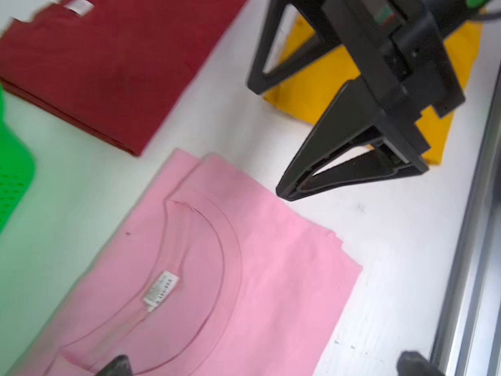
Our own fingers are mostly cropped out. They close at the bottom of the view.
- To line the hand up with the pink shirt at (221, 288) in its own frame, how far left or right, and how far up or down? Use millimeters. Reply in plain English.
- The alignment correction needed for the pink shirt at (221, 288) in gripper coordinates is 46 millimeters left and 95 millimeters down.
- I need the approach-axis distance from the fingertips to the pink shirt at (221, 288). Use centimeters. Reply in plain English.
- For the fingertips to be even with the pink shirt at (221, 288), the arm must advance 14 centimeters.
